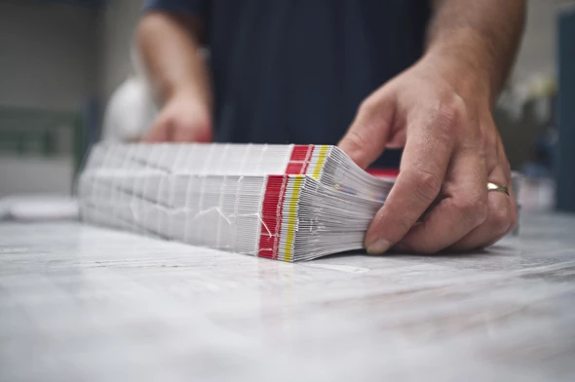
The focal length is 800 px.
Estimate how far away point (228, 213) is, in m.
0.578
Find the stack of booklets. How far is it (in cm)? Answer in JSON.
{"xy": [235, 196], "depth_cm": 57.6}
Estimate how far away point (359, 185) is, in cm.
57.4
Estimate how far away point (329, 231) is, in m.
0.551
